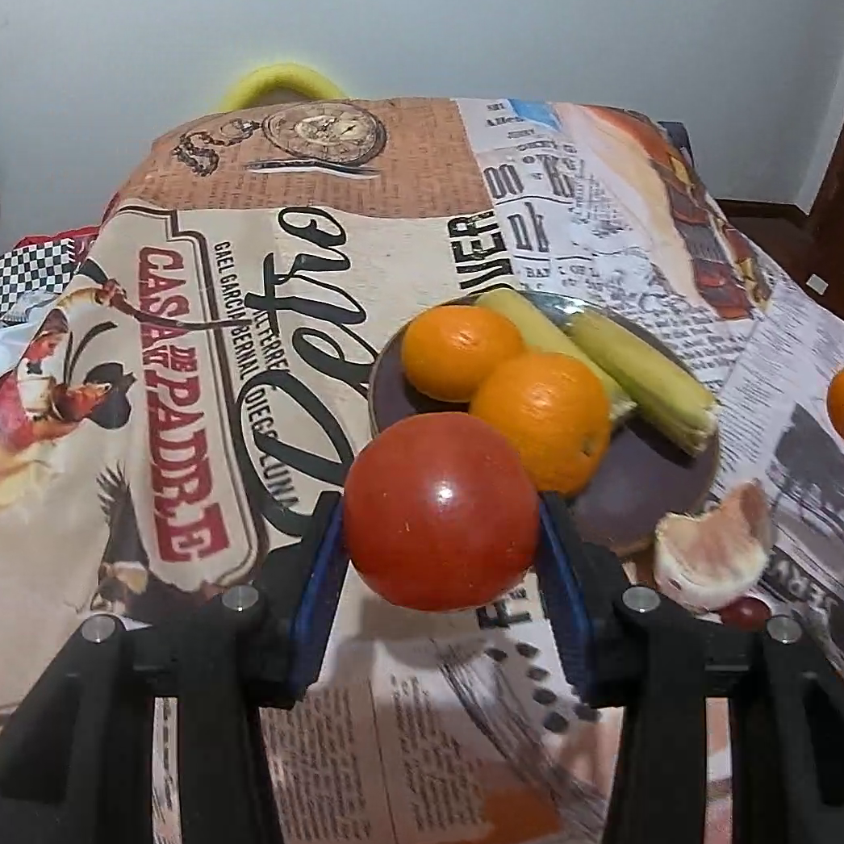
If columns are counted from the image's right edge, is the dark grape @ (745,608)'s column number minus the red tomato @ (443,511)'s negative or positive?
negative
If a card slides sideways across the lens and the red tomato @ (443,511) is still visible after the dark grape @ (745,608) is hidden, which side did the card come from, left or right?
right
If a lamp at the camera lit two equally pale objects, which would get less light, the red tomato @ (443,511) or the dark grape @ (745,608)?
the dark grape
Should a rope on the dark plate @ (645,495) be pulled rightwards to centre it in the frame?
no
